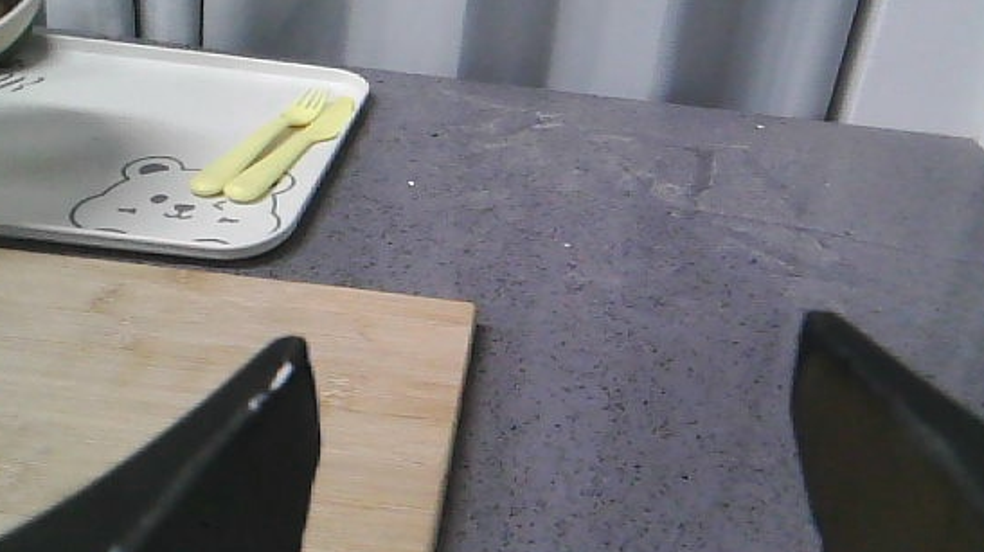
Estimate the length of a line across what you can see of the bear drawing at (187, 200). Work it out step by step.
True span ≈ 10.2 cm
Opposite edges: (104, 190), (275, 212)
Span in the image = √((275 - 104)² + (212 - 190)²) = 172 px
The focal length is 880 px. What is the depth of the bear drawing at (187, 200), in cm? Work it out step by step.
Distance = focal length × true span / span in the image = 880 × 10.2 / 172 = 52.2 cm
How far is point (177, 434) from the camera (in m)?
0.089
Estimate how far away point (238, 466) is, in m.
0.089
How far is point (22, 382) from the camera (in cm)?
36.9
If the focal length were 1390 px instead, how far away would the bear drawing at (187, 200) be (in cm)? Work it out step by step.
Distance = focal length × true span / span in the image = 1390 × 10.2 / 172 = 82.4 cm
